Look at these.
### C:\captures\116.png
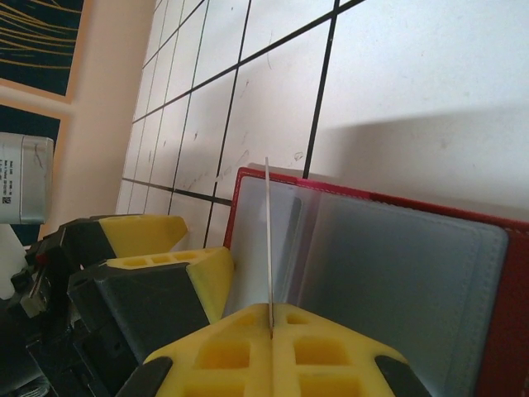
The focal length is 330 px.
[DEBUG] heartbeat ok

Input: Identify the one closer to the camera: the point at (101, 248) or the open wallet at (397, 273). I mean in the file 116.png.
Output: I'd say the open wallet at (397, 273).
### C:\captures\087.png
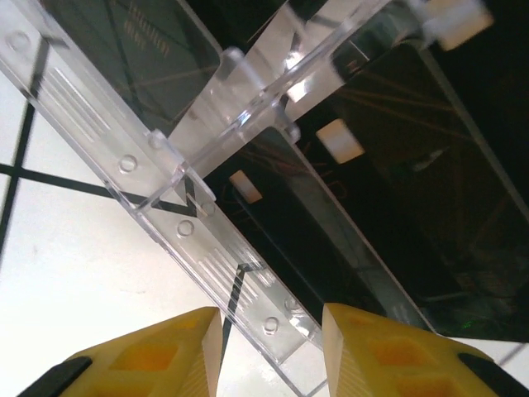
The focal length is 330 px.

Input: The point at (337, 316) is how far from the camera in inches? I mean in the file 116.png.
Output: Around 4.7 inches.
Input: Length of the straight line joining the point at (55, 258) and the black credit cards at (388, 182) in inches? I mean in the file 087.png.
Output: Roughly 5.3 inches.
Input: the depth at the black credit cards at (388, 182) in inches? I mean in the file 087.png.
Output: It's roughly 3.3 inches from the lens.
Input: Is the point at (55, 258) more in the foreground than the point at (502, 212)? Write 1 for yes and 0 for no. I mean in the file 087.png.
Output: 0
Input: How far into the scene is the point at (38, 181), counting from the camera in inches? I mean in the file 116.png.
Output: That's 6.0 inches.
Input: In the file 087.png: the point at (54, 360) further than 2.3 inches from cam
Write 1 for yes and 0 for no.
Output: 1
